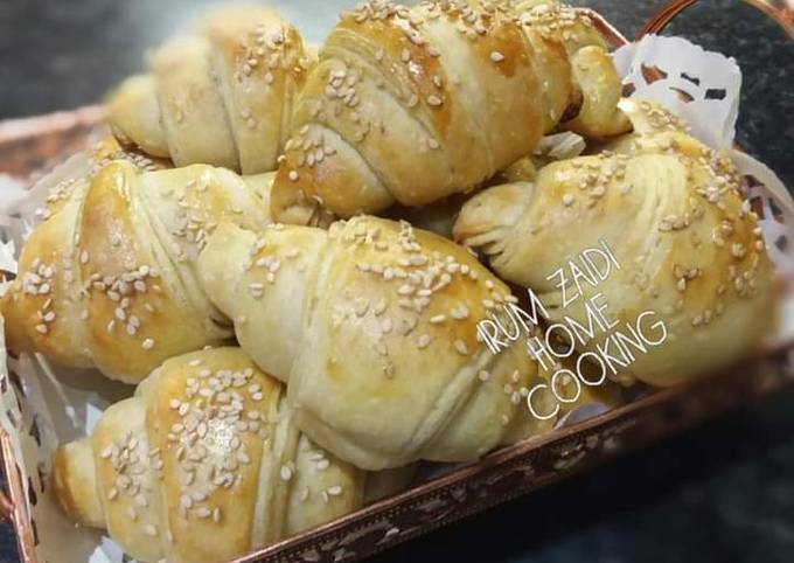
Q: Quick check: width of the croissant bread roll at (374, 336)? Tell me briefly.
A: Around 6.2 cm, I'd say.
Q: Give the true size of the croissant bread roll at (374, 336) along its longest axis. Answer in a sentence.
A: I'd put the croissant bread roll at (374, 336) at 9.8 cm.
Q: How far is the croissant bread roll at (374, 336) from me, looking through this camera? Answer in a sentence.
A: I'd estimate 33.5 cm.
